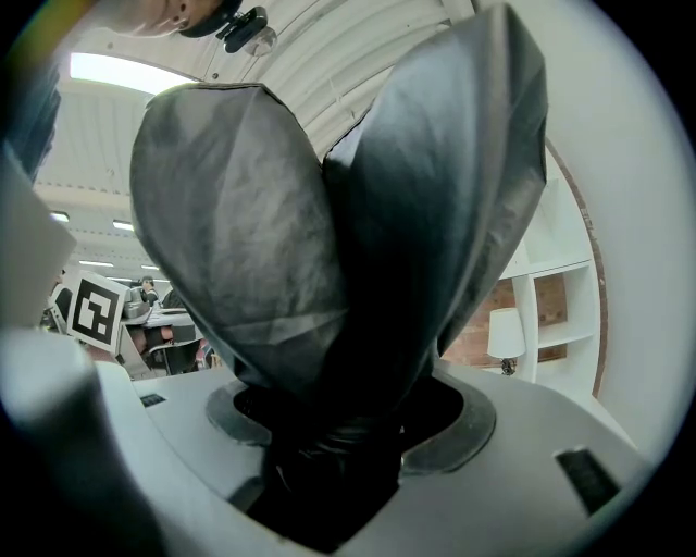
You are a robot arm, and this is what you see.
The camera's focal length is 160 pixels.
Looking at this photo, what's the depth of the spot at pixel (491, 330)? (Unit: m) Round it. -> 0.52 m
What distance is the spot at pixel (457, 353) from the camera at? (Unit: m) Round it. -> 0.75 m
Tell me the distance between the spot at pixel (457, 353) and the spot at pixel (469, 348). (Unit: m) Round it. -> 0.07 m
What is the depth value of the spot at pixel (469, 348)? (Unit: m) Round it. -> 0.71 m
